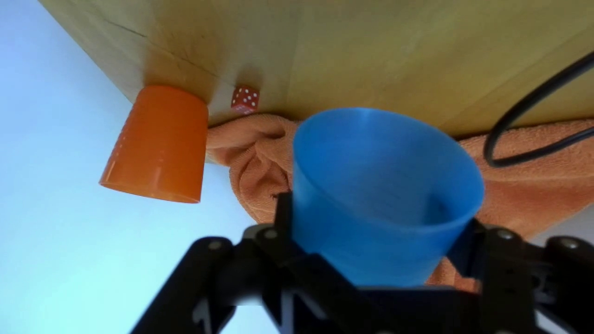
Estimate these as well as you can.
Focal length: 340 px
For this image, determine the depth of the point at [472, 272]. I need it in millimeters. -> 104
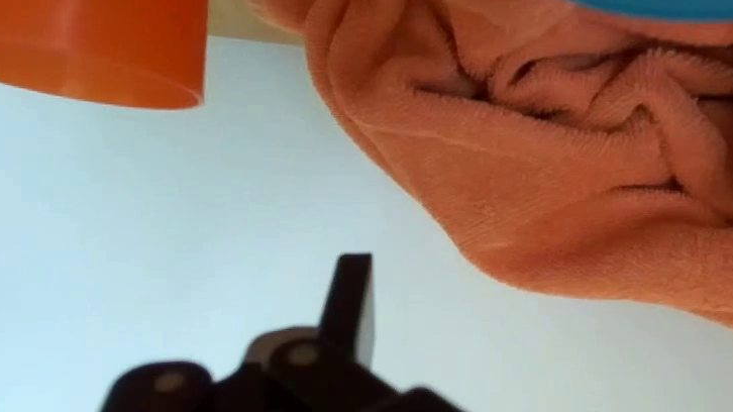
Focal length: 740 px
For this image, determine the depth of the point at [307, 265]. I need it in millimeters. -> 504
